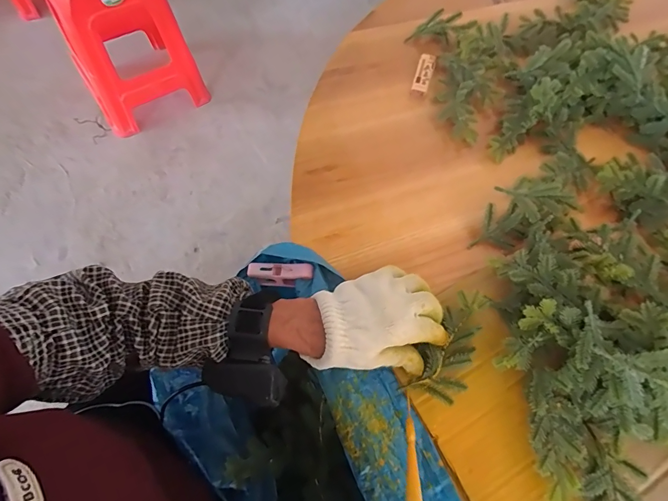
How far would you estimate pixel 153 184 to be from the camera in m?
1.285

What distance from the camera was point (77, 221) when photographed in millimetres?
1213

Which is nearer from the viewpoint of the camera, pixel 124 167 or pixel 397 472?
pixel 397 472

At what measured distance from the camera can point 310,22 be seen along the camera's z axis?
5.652ft

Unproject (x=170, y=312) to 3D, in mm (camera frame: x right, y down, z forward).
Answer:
(-146, 55, 332)

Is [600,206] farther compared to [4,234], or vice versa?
[4,234]

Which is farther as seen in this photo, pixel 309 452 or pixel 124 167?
pixel 124 167

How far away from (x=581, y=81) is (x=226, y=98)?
1309 millimetres

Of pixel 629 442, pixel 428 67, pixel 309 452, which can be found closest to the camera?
pixel 629 442

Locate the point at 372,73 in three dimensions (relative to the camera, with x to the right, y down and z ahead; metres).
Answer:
(0.055, -0.255, 0.539)

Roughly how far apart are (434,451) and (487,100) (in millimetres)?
444

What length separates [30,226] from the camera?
3.929ft

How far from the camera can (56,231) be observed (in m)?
1.206

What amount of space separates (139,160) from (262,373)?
4.246 feet

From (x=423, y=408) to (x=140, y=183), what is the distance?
1244 millimetres

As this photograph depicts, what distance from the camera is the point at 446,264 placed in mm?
419

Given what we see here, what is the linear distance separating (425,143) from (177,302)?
35.6cm

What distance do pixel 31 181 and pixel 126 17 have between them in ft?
2.161

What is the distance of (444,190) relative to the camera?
46.1 cm

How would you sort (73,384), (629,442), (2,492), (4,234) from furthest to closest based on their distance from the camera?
(4,234) > (629,442) > (73,384) > (2,492)

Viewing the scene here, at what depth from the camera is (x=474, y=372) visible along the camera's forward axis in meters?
0.363

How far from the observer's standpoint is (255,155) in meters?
1.438

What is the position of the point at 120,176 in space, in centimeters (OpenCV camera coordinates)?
(-76.2, -26.6, 133.8)
